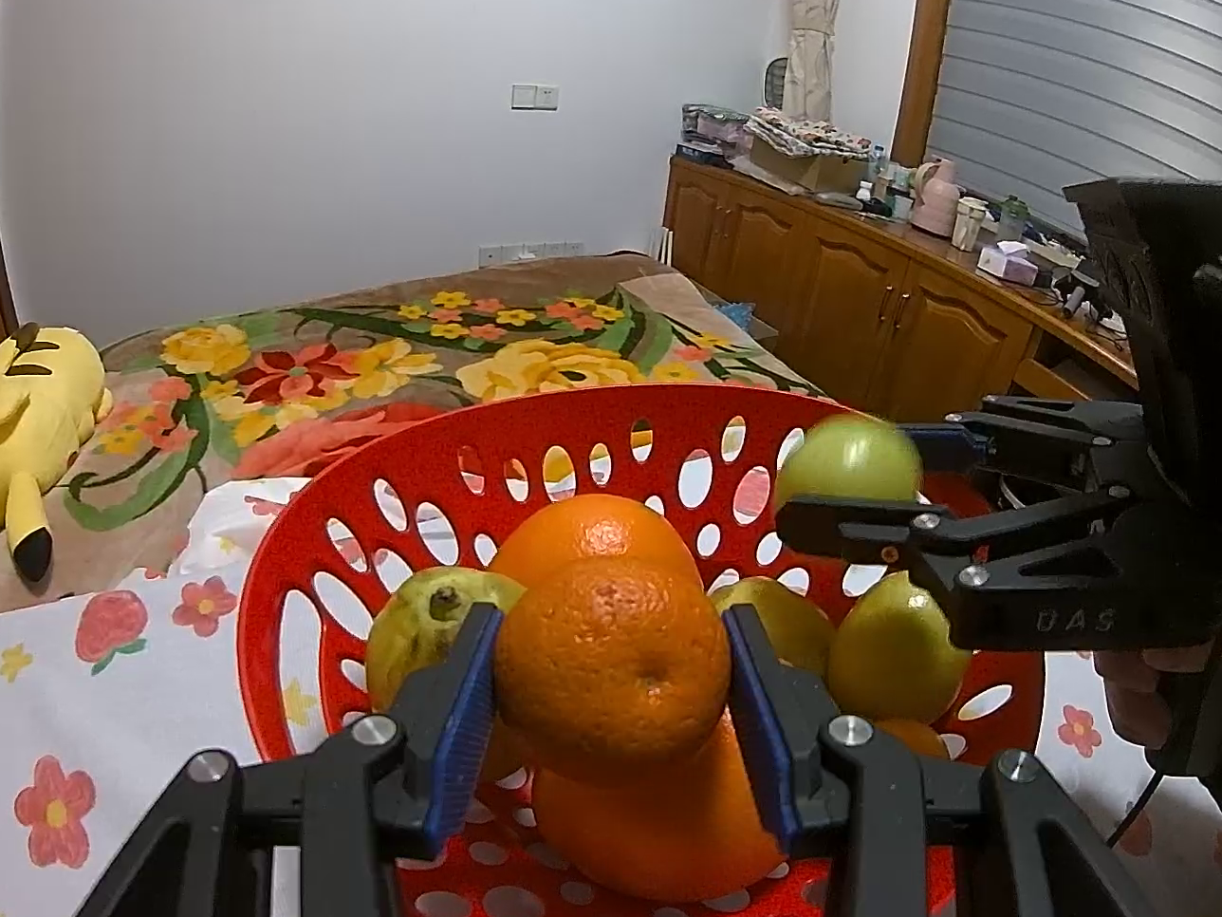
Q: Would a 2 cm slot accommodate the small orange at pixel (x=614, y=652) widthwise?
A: nope
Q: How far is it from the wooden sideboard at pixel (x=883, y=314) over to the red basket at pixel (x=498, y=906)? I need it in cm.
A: I get 157.5 cm.
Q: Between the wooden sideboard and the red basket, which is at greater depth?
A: The wooden sideboard is the farther one.
